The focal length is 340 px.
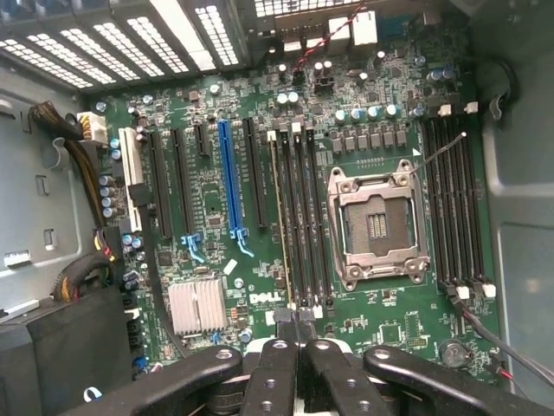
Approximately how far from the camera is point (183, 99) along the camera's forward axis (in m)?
0.287

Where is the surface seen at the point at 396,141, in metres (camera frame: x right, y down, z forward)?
(0.098, -0.057, 0.276)

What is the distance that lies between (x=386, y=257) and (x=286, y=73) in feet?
0.565

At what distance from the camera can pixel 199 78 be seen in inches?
11.27

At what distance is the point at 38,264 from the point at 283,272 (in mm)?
176

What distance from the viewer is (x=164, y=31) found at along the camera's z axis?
0.694 feet

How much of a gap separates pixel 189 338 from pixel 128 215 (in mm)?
118

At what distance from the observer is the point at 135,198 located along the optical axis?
270 millimetres

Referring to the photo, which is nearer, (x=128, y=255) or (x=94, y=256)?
(x=94, y=256)

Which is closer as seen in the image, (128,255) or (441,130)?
(441,130)

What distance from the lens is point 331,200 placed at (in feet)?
0.922

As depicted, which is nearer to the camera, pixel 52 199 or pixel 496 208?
pixel 52 199

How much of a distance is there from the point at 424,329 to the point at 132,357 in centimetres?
24.4

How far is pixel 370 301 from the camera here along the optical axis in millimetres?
284

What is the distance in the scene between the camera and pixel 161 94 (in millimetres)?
289

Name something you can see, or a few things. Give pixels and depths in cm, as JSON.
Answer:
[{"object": "motherboard", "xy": [216, 198], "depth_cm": 28.9}, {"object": "CPU socket", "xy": [377, 225], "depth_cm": 27.9}]

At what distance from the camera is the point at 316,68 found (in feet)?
0.881

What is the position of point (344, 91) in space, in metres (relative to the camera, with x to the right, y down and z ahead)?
(0.057, -0.099, 0.280)
